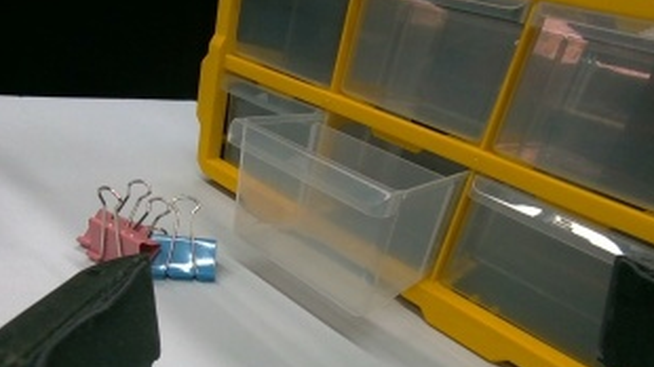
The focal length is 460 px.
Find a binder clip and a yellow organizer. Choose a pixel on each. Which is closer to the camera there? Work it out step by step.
Binder clip: pixel (186, 258), depth ≈ 29.4 cm
Yellow organizer: pixel (570, 22), depth ≈ 23.5 cm
Compare the depths: 23.5 < 29.4
Closer: yellow organizer
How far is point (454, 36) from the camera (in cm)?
27.5
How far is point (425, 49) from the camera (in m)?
0.288
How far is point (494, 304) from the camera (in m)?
0.293
